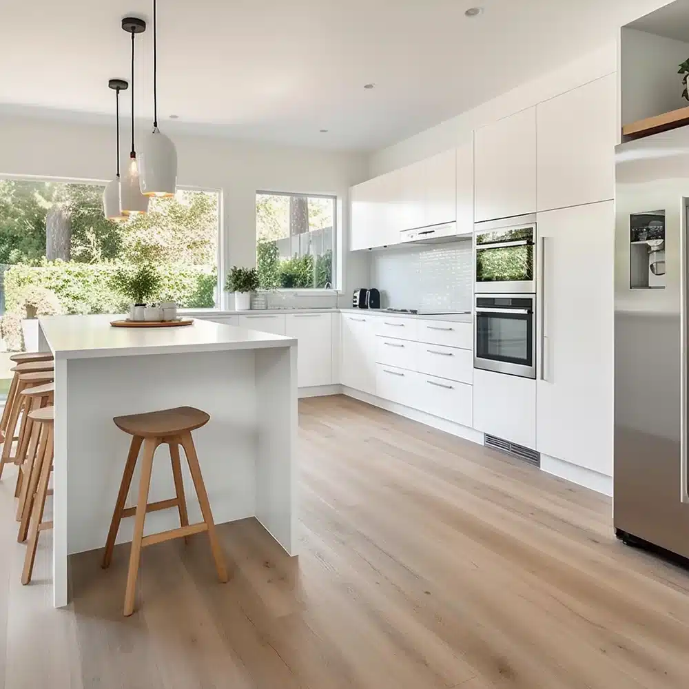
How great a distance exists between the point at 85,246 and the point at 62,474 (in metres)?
4.03

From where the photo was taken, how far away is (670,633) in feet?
6.25

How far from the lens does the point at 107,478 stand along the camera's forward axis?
2521mm

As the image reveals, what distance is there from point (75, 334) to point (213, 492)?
3.15 ft

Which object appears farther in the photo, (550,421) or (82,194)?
(82,194)

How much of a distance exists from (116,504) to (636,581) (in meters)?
2.03

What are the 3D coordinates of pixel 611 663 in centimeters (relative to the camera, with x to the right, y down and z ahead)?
(78, 93, 175)

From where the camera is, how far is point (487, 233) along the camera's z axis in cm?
410

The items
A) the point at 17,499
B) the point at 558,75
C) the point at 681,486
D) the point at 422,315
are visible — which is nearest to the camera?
the point at 681,486

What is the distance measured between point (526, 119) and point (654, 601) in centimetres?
279

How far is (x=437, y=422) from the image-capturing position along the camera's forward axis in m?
4.78

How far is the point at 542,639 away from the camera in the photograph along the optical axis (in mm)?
1877

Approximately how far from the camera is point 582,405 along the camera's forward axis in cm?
334

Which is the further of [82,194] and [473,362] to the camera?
[82,194]

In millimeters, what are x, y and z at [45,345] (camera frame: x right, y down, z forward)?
(-2021, 7, 4059)

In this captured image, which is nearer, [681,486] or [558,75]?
[681,486]

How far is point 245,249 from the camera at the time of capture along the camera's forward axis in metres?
6.08

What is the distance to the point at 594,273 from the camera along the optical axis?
10.7 ft

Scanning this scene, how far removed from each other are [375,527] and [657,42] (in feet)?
8.42

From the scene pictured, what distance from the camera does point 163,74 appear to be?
4.09 m

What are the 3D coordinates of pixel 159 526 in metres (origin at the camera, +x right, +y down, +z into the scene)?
(-0.81, 0.80, 2.63)

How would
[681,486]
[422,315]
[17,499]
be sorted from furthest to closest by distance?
[422,315]
[17,499]
[681,486]

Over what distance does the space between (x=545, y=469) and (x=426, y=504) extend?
3.27 feet
